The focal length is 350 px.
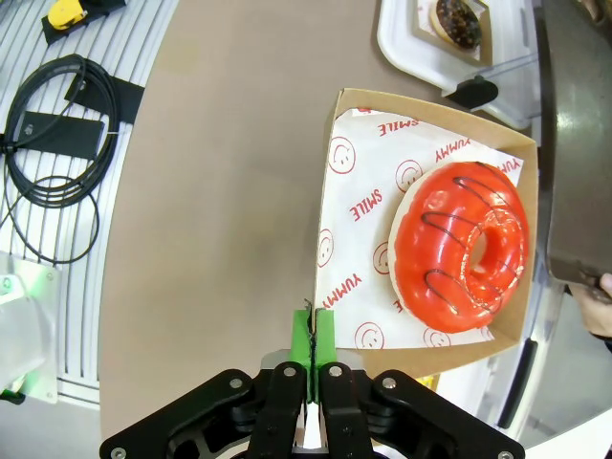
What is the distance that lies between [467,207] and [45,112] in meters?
0.574

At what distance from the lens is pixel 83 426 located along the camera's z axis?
46.3 cm

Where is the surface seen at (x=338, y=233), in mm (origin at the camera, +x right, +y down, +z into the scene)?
(16, -2, 167)

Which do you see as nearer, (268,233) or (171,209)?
(171,209)

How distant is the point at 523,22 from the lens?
48.3 cm

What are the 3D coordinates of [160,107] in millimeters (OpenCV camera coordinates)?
(-161, -144, 340)

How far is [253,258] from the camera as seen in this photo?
381mm

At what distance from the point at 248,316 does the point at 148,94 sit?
10.84 inches

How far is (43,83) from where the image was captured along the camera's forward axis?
397 mm

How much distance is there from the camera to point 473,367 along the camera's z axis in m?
0.488

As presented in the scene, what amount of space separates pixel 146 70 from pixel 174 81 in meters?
0.174

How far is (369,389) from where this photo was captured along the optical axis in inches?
3.93

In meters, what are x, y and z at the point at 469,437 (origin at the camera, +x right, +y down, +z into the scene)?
(0.042, 0.051, 0.072)

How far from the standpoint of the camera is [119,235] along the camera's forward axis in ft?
1.106

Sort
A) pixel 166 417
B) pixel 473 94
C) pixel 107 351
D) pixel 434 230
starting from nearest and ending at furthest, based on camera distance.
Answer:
1. pixel 166 417
2. pixel 434 230
3. pixel 107 351
4. pixel 473 94

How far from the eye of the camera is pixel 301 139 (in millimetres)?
389

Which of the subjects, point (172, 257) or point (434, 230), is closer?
point (434, 230)

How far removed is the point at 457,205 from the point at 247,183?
0.261m

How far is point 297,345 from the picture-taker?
0.122m

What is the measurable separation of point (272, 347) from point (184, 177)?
21.8 centimetres

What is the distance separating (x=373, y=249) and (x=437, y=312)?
0.151 ft

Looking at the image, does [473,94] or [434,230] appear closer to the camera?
[434,230]

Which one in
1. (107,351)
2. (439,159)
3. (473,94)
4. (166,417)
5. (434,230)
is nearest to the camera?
(166,417)
